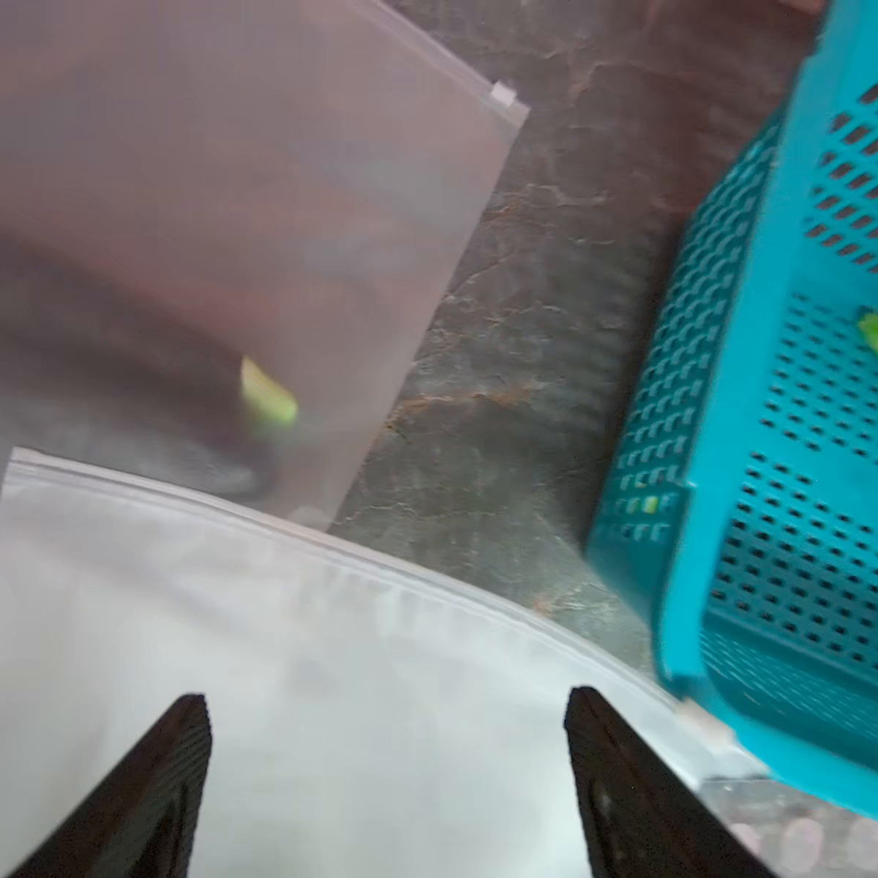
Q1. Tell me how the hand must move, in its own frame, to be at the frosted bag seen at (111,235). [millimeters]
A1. 120 millimeters left; 64 millimeters up; 166 millimeters forward

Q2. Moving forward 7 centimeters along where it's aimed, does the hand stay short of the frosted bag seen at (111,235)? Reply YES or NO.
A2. YES

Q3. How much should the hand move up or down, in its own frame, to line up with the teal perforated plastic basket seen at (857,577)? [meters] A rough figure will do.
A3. 0.10 meters down

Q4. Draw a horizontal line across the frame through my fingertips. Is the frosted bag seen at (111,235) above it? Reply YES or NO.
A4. YES

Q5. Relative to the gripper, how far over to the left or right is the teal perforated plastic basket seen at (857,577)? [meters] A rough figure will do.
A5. 0.26 meters right

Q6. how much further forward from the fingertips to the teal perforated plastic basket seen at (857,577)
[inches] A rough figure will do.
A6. 6 inches

